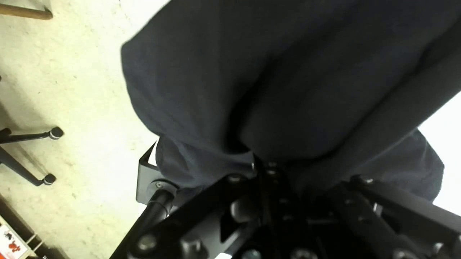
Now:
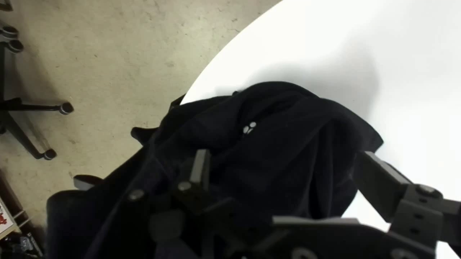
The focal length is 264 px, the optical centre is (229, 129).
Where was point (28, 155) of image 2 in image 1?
[28, 183]
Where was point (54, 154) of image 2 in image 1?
[54, 178]
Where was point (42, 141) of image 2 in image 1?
[39, 167]
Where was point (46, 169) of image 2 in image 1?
[49, 193]
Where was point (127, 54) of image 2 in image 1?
[107, 71]
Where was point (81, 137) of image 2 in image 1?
[77, 159]
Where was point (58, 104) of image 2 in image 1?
[47, 130]
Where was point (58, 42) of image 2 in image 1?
[35, 68]
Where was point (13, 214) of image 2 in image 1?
[26, 240]
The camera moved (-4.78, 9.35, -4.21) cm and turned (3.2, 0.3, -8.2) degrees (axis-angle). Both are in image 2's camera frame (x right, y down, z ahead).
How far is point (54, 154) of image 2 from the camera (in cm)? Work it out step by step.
Same point in image 1: (54, 178)
Lens distortion: small
Corrected for the turn = (54, 178) rotated by (-3.2, -0.3, 8.2) degrees = (44, 168)
Parallax in y = 168 − 154 = 14 px
Pixels from centre = 168 − 129 = 39 px
Depth = (focal length × move down − pixels from centre × move ahead) ÷ parallax = (264 × 9.35 − 39 × (-4.21)) ÷ 14 = (2468.4 − (-164.19)) ÷ 14 = 2632.59 ÷ 14 = 188.0 cm
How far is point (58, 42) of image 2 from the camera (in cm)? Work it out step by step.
Same point in image 1: (35, 68)
Lens distortion: small
Corrected for the turn = (35, 68) rotated by (-3.2, -0.3, 8.2) degrees = (45, 56)
Parallax in y = 56 − 42 = 14 px
Pixels from centre = 56 − 129 = -73 px
Depth = (focal length × move down − pixels from centre × move ahead) ÷ parallax = (264 × 9.35 − (-73) × (-4.21)) ÷ 14 = (2468.4 − 307.33) ÷ 14 = 2161.07 ÷ 14 = 154.4 cm
